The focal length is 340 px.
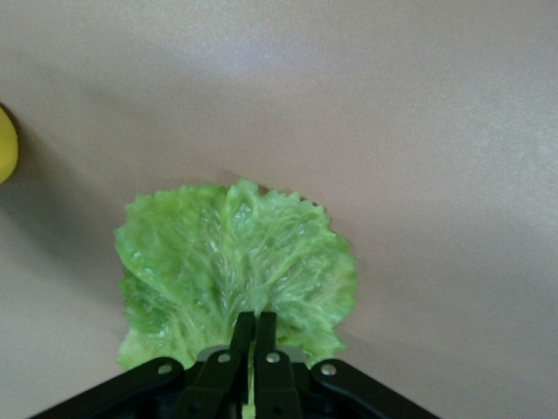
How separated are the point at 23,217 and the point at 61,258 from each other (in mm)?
28

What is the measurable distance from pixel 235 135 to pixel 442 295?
0.119 m

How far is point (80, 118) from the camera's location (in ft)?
0.518

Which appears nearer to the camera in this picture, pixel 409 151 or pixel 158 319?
pixel 409 151

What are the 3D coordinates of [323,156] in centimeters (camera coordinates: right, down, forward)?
(1.8, -2.4, 14.7)

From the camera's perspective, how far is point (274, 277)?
0.150m

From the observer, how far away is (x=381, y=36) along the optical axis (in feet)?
0.434

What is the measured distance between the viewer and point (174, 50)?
0.144 metres

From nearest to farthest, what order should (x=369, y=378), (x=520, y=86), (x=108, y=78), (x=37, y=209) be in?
(x=369, y=378) → (x=520, y=86) → (x=108, y=78) → (x=37, y=209)

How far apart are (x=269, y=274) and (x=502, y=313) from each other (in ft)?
0.356

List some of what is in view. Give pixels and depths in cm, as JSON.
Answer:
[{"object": "leaf", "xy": [234, 262], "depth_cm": 15.2}]

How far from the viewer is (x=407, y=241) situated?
15.1 centimetres

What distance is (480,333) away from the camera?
0.157 meters

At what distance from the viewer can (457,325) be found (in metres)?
0.158

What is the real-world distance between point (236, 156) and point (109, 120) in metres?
0.063

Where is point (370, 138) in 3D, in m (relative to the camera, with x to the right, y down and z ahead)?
(0.037, -0.031, 0.143)

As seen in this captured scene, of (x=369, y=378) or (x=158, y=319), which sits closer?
(x=369, y=378)

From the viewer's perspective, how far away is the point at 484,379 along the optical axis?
0.534 ft
